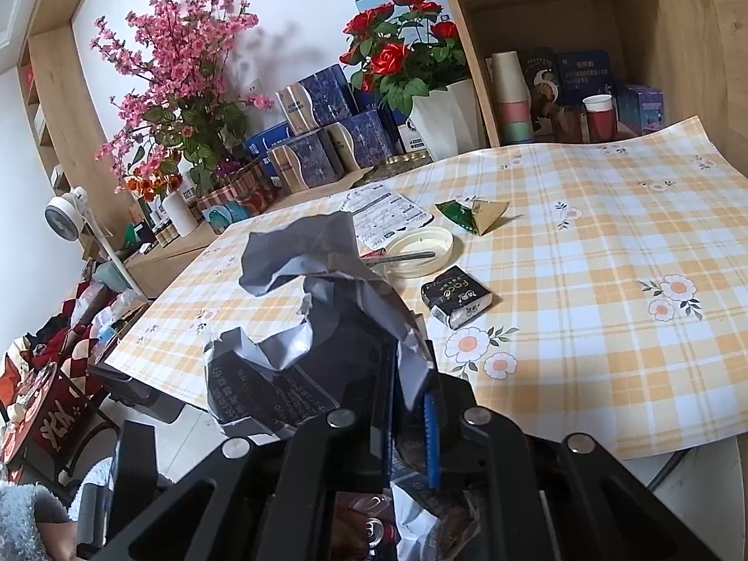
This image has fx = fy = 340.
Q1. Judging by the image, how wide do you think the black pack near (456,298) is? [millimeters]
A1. That'd be about 54 mm.

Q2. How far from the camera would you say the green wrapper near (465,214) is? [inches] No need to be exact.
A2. Around 17 in.

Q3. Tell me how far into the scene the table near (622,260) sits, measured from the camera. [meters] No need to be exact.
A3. It's roughly 0.29 m from the lens.

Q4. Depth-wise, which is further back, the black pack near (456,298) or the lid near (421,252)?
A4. I think the lid.

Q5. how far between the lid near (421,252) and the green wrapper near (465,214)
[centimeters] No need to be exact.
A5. Around 8 cm, point to point.

